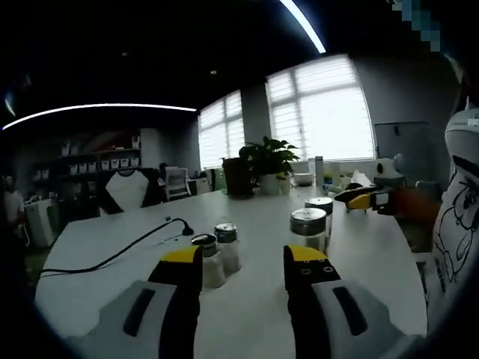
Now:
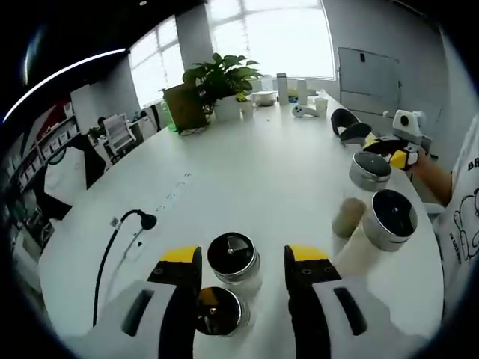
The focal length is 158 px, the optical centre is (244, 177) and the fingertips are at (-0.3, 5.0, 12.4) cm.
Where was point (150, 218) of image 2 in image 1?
[190, 229]
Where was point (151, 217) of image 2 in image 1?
[191, 229]
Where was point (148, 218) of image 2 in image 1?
[189, 229]
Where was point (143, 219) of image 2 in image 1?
[185, 229]
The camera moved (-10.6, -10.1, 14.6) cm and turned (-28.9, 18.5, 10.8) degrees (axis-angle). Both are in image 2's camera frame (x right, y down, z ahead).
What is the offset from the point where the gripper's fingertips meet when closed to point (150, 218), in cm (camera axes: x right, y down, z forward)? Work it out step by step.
Match in image 1: (190, 229)
Lens distortion: large, but it has little effect on this depth
Corrected for the turn = (190, 229) rotated by (28.9, -18.5, -10.8) degrees = (133, 164)
Shift in y = 164 - 218 = -54 px
Pixels from centre = 164 - 177 = -13 px
Depth = (focal length * move down - pixels from centre * move ahead) / shift = (158 * (-10.1) - (-13) * 14.6) / (-54) = (-1595.8 - (-189.8)) / (-54) = -1406 / (-54) = 26.0 cm
Right of the camera ~ -18.3 cm
Down from the camera ~ 7.9 cm
Offset = (right, down, depth) - fingertips = (-18.3, 7.9, 26.0) - (-0.3, 5.0, 12.4) = (-18.0, 2.9, 13.6) cm
Between the fingers? no
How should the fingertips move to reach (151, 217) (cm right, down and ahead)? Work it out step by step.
Match in image 1: (191, 229)
Lens distortion: large, but it has little effect on this depth
Corrected for the turn = (191, 229) rotated by (28.9, -18.5, -10.8) degrees = (134, 164)
Shift in y = 164 - 217 = -53 px
Pixels from centre = 164 - 177 = -13 px
Depth = (focal length * move down - pixels from centre * move ahead) / shift = (158 * (-10.1) - (-13) * 14.6) / (-53) = (-1595.8 - (-189.8)) / (-53) = -1406 / (-53) = 26.5 cm
Right of the camera ~ -18.3 cm
Down from the camera ~ 7.9 cm
Offset = (right, down, depth) - fingertips = (-18.3, 7.9, 26.5) - (-0.3, 5.0, 12.4) = (-18.0, 2.9, 14.1) cm
Between the fingers? no
